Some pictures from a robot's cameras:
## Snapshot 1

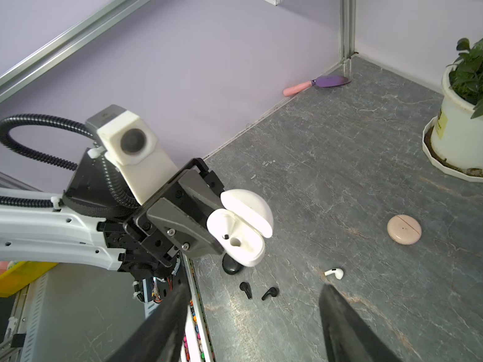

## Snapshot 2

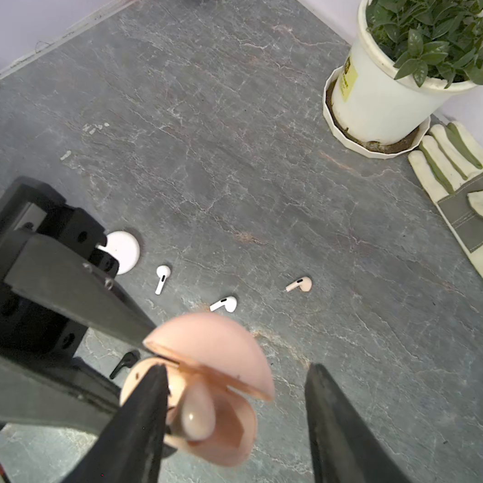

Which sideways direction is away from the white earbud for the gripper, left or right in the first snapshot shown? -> left
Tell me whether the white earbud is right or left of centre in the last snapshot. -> left
